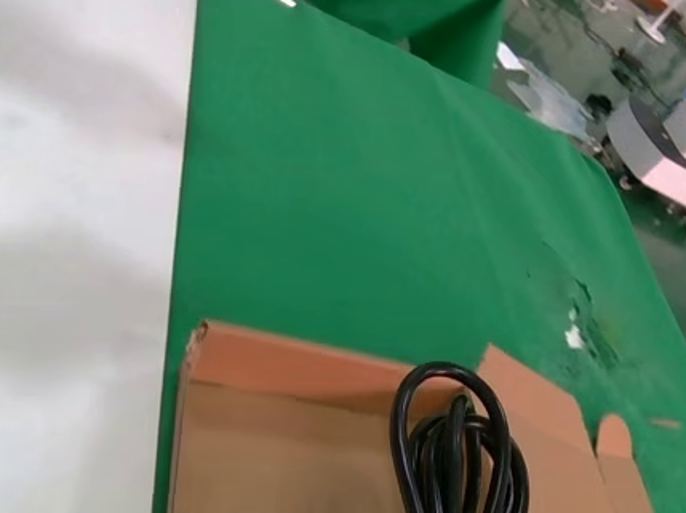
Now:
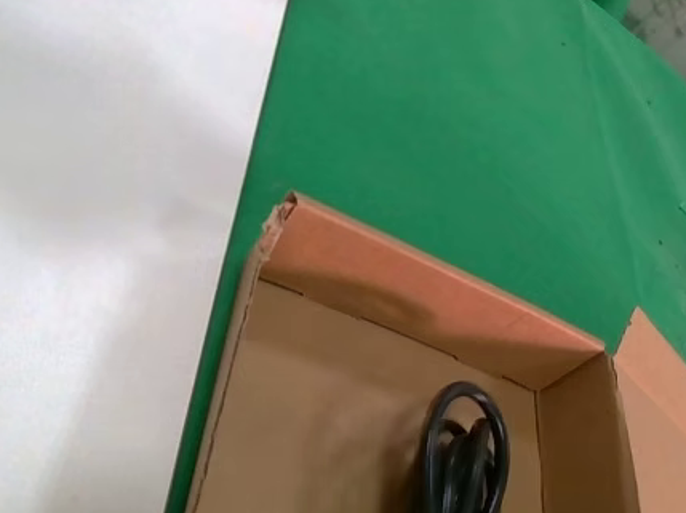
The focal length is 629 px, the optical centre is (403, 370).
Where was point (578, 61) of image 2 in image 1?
[440, 134]
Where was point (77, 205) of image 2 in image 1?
[50, 355]
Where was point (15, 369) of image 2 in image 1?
[28, 481]
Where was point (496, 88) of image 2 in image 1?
[368, 178]
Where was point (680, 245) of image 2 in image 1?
[547, 274]
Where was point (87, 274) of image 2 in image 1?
[65, 404]
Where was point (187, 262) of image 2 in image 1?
[136, 380]
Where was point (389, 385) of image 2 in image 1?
[303, 440]
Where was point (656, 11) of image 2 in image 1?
[544, 29]
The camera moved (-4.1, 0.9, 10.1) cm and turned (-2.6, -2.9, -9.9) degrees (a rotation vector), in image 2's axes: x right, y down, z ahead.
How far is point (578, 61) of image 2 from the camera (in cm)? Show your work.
Same point in image 1: (440, 134)
Lens distortion: small
Corrected for the turn = (440, 134) rotated by (2.6, 2.9, 9.9) degrees = (516, 112)
Disparity in x = 516 - 578 = -62 px
Pixels from centre = 516 - 403 = 113 px
Depth = (focal length * move right - pixels from centre * move ahead) / disparity = (629 * (-4.1) - 113 * 10.1) / (-62) = (-2578.9 - 1141.3) / (-62) = -3720.2 / (-62) = 60.0 cm
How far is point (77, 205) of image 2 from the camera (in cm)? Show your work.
Same point in image 1: (50, 355)
Lens distortion: small
Corrected for the turn = (50, 355) rotated by (2.6, 2.9, 9.9) degrees = (99, 271)
Disparity in y = 271 - 205 = 66 px
Pixels from centre = 271 - 370 = -99 px
Depth = (focal length * move down - pixels from centre * move ahead) / disparity = (629 * 0.9 - (-99) * 10.1) / 66 = (566.1 - (-999.9)) / 66 = 1566 / 66 = 23.7 cm
